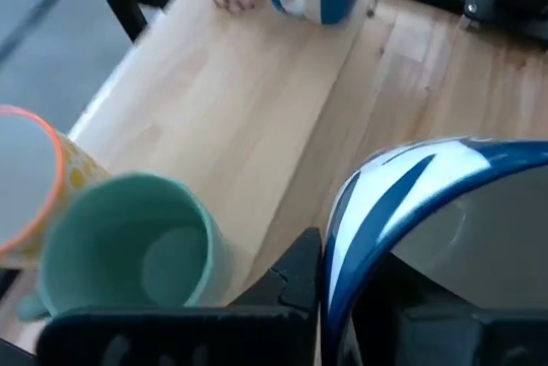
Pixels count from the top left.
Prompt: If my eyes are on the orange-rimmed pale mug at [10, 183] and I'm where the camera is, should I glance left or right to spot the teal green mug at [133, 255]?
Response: right

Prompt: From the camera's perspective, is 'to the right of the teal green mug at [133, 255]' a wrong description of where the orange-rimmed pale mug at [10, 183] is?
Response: yes

